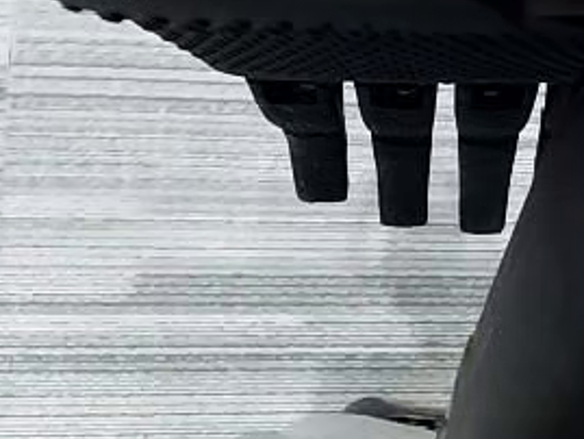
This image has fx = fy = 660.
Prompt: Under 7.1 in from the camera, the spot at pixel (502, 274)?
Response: yes

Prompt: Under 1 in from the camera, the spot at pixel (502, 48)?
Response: no

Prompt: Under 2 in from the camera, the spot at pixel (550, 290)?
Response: no

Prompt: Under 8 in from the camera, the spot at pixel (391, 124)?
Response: yes

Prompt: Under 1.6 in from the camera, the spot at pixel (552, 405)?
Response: no

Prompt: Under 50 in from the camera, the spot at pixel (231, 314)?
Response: yes

